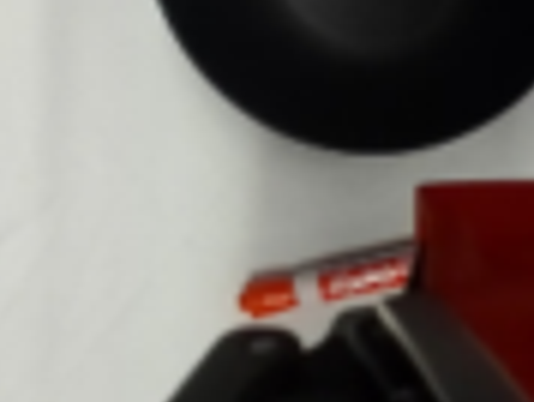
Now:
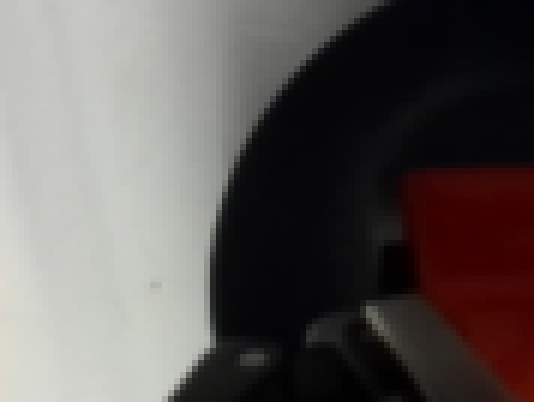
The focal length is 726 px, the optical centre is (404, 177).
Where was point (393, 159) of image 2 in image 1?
out of view
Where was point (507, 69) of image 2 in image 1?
out of view
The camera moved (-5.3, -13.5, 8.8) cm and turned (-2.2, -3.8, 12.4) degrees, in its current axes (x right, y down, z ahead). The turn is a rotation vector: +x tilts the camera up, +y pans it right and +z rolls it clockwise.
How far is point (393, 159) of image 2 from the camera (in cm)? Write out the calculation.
Same point in image 1: out of view, so can't triangulate
Estimated depth ≈ 23.5 cm
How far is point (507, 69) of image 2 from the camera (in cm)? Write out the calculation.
Same point in image 1: out of view, so can't triangulate
Estimated depth ≈ 22.9 cm
